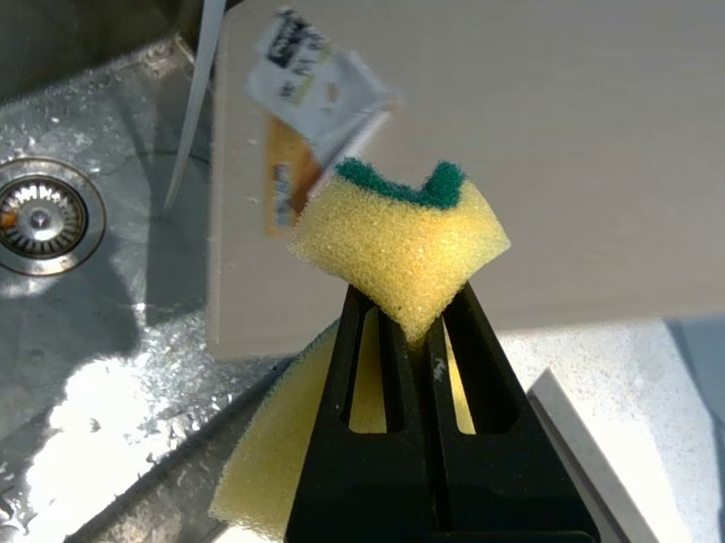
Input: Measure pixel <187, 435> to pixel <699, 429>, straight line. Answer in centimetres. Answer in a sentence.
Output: The distance separating pixel <187, 435> and pixel <699, 429> is roughly 53.8 centimetres.
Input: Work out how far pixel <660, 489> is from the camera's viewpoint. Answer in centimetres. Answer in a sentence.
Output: The camera is separated from pixel <660, 489> by 56.8 centimetres.
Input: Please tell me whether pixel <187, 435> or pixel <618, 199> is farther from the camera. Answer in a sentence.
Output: Of the pair pixel <187, 435> and pixel <618, 199>, the one farther out is pixel <187, 435>.
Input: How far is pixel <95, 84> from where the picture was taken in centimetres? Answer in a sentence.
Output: Pixel <95, 84> lies at roughly 58.0 centimetres from the camera.
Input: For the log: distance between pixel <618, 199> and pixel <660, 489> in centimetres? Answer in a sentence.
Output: Measured in 3D, the distance from pixel <618, 199> to pixel <660, 489> is 46.7 centimetres.
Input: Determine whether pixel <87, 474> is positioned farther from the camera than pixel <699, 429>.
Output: No
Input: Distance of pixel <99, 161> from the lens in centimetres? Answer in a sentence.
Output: The camera sees pixel <99, 161> at a depth of 57.0 centimetres.
